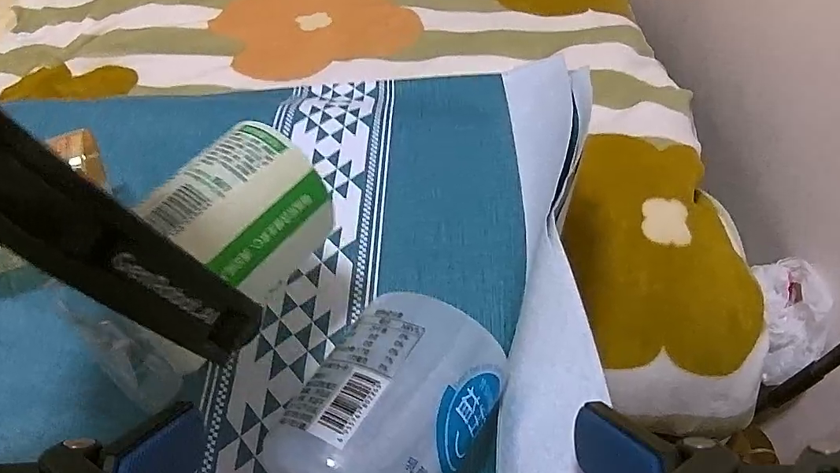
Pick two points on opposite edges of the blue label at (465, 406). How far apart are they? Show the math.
Actual size ≈ 3.2 cm
Edge pixels: (438, 455), (485, 371)
Size in pixels = √((485 - 438)² + (455 - 371)²) = 96 px
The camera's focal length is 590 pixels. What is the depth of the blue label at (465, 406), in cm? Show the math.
Depth = focal length · actual size / size in pixels = 590 · 3.2 / 96 = 19.7 cm
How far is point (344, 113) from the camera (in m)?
0.346
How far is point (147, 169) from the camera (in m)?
0.317
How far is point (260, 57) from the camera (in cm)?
69.2
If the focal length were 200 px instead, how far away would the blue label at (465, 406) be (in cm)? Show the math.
Depth = focal length · actual size / size in pixels = 200 · 3.2 / 96 = 6.7 cm
